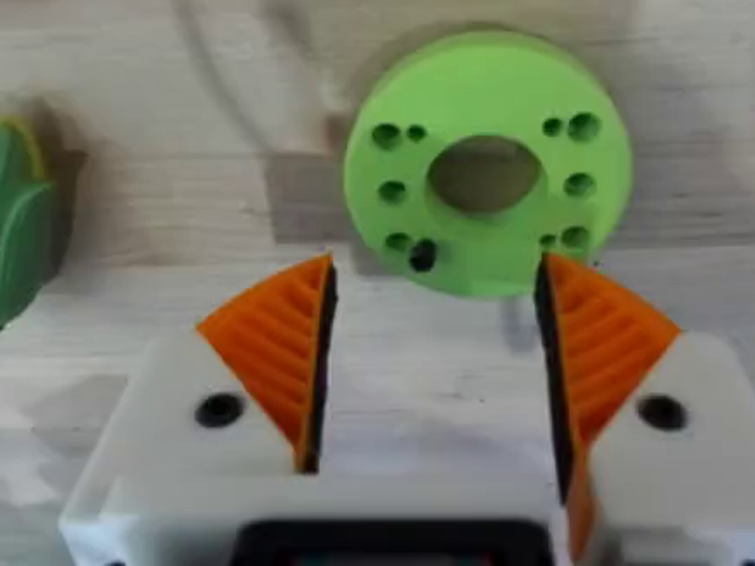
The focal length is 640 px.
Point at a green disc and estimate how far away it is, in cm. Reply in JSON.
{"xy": [492, 82], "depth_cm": 17.9}
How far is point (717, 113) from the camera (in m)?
0.201
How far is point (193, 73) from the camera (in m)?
0.204
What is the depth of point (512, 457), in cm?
29.9
